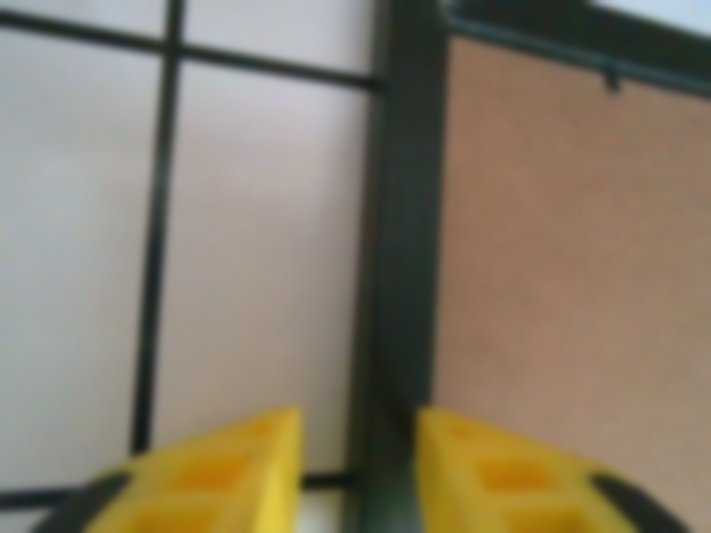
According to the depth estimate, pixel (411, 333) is 10.1 cm from the camera.
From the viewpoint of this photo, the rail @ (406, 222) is 10.3 cm away.
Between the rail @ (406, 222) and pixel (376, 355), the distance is 3.1 cm.
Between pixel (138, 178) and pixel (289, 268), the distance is 3.9 cm.
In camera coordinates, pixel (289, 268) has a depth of 10.4 cm.
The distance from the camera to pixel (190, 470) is 7.1 cm.
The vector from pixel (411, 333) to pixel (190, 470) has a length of 5.3 cm.
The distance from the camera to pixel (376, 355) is 9.8 cm.
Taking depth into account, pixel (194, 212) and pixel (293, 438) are 5.4 cm apart.
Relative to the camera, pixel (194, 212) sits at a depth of 10.0 cm.
